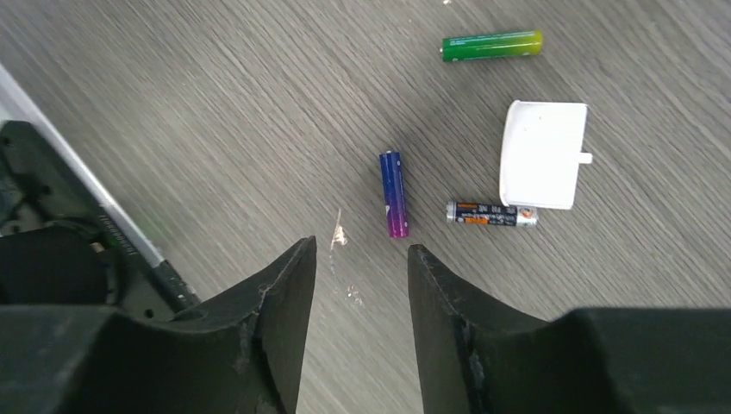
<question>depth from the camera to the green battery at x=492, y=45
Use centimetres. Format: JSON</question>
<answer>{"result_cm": 16.6}</answer>
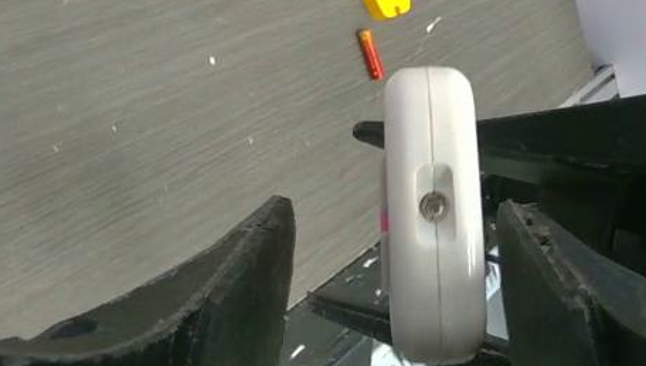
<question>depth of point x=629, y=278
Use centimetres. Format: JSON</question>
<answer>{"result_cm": 9.0}</answer>
